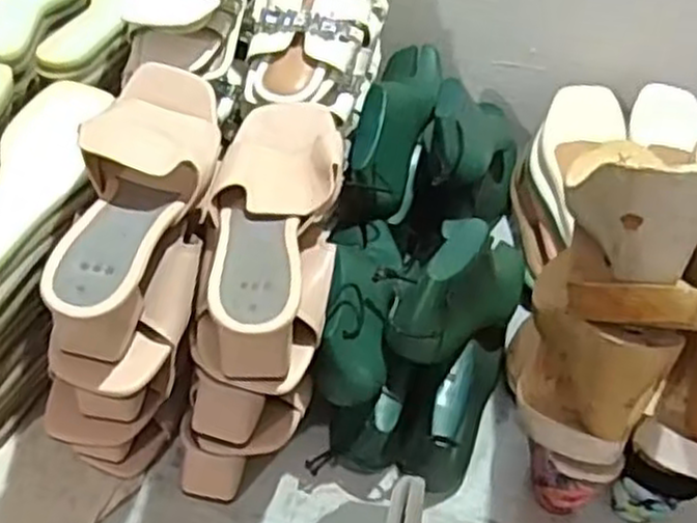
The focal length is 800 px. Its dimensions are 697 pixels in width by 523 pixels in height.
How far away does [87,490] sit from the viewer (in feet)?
2.040

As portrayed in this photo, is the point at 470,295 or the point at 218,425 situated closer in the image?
the point at 218,425

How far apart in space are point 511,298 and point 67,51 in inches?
18.67

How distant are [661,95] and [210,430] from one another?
23.64 inches

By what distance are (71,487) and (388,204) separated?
0.385 m

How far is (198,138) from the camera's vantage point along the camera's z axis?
55.6cm

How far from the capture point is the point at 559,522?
68.2cm

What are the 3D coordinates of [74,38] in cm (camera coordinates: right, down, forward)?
(-26.4, -21.4, 74.5)

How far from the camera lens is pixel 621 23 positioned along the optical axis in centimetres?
84.4

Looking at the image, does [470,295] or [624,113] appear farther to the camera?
[624,113]

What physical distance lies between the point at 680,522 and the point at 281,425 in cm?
34.2

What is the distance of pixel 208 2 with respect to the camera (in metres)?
0.669

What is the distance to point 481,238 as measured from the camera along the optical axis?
670mm

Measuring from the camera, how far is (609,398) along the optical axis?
21.72 inches

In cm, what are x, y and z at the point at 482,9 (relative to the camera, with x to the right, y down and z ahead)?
(14.1, -26.8, 86.7)

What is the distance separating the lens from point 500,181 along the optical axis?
0.930 meters

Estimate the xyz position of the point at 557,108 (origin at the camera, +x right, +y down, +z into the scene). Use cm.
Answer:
(22.0, -16.3, 87.5)

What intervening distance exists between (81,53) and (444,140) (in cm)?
35.4

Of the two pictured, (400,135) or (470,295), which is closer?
(470,295)

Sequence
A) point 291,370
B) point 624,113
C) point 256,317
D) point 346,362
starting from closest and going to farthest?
point 256,317
point 291,370
point 346,362
point 624,113

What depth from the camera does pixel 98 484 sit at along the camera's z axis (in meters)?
0.627

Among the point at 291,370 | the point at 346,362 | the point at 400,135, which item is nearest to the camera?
the point at 291,370

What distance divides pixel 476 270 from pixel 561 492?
185 millimetres
